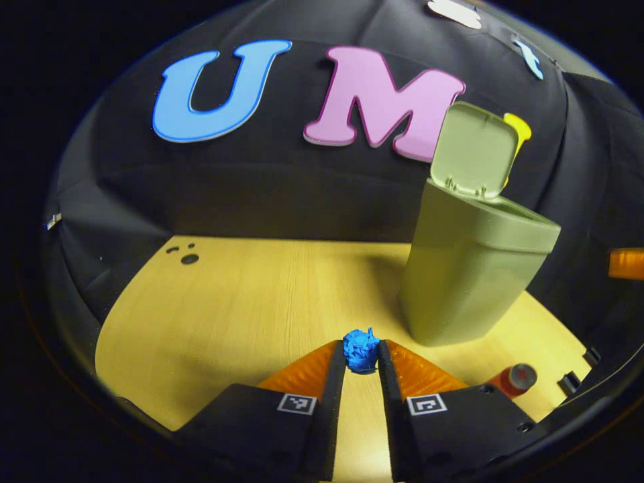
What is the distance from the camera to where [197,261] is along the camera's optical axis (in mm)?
492

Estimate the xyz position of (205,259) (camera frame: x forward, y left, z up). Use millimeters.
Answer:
(507, 310, -50)

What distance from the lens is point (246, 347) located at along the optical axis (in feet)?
0.961

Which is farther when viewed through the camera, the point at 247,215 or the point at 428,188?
the point at 247,215

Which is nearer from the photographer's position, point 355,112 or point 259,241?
point 355,112

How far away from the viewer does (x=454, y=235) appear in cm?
22.3

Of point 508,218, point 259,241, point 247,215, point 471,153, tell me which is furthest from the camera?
point 259,241

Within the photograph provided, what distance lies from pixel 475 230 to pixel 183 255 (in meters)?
0.642

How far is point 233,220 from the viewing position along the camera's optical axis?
0.541 metres

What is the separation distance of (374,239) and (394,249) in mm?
73

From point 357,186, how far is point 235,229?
345mm

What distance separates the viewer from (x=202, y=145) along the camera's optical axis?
1.282ft

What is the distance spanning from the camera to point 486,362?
238 millimetres

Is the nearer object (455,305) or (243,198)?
(455,305)

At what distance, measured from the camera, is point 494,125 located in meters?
0.240

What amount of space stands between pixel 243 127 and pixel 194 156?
143 mm

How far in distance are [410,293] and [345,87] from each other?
0.482 metres

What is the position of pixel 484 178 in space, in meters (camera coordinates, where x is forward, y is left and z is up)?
(0.308, -0.304, 0.142)

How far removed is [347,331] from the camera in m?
0.338

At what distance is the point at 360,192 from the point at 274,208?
21.6 centimetres

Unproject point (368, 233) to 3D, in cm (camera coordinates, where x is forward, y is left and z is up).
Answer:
(58.6, -12.9, 2.7)

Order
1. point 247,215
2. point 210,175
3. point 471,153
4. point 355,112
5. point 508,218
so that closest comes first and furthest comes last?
point 508,218
point 471,153
point 355,112
point 210,175
point 247,215

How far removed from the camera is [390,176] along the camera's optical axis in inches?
18.62
